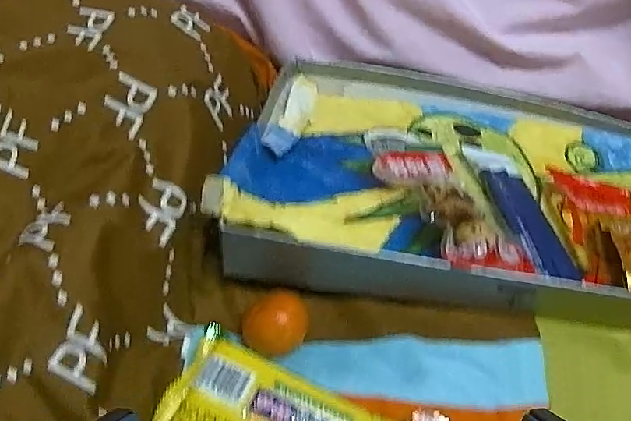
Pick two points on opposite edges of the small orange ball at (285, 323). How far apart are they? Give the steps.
True size ≈ 3.7 cm
Edge pixels: (241, 323), (311, 323)
Size in the image = 311 - 241 = 70 px
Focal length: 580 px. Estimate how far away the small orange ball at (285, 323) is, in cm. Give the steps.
Depth = focal length · true size / size in the image = 580 · 3.7 / 70 = 30.7 cm
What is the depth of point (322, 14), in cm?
48.5
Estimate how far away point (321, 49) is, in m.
0.499
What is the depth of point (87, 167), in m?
0.290
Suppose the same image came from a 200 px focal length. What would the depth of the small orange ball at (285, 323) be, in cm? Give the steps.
Depth = focal length · true size / size in the image = 200 · 3.7 / 70 = 10.6 cm
